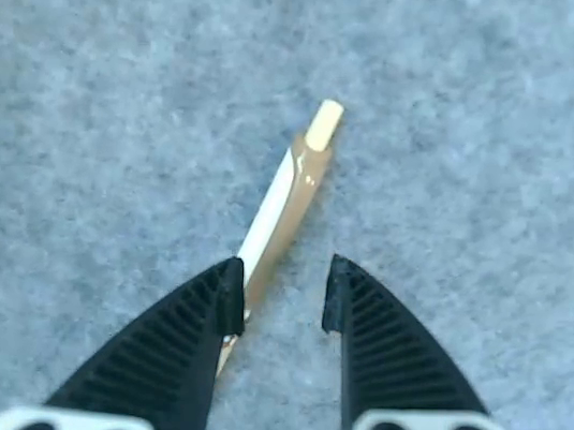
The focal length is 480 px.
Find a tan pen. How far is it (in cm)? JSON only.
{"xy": [293, 192], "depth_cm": 12.9}
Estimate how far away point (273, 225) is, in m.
0.132
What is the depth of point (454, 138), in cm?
12.9
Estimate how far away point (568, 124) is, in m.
0.127
